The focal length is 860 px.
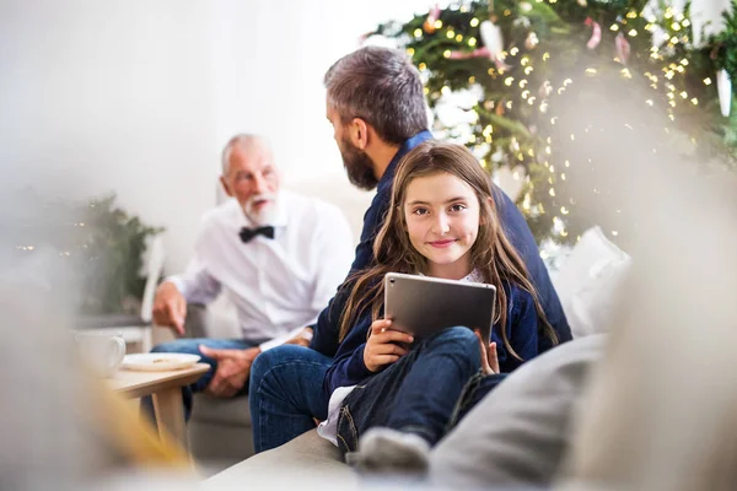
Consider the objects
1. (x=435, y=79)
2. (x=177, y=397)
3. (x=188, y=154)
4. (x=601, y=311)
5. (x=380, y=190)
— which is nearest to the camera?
(x=380, y=190)

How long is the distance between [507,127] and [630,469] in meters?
1.11

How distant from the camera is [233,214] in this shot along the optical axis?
78.8 inches

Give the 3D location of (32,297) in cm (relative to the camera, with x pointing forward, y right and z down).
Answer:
(64, -25, 4)

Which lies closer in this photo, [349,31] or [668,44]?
[668,44]

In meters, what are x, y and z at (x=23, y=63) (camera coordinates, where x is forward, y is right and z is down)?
(2.04, -0.82, -0.43)

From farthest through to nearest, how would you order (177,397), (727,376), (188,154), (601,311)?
(188,154), (177,397), (601,311), (727,376)

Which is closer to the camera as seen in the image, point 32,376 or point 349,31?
point 32,376

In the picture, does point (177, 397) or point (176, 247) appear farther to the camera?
point (176, 247)

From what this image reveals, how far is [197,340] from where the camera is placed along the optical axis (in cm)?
180

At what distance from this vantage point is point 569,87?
5.38ft

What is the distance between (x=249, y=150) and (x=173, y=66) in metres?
0.73

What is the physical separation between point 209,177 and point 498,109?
1.16 metres

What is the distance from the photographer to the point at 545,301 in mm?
969

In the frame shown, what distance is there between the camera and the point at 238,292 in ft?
6.21

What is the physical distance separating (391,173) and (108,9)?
1.63 metres

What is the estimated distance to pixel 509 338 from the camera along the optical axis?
0.89m

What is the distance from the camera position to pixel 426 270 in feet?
2.95

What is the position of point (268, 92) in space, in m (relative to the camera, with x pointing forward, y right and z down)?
(2.44, -0.29, -0.44)

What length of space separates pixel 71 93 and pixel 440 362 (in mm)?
1786

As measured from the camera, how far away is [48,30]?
6.95 feet

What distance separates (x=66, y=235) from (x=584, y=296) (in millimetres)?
998

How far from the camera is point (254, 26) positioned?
2.42 m
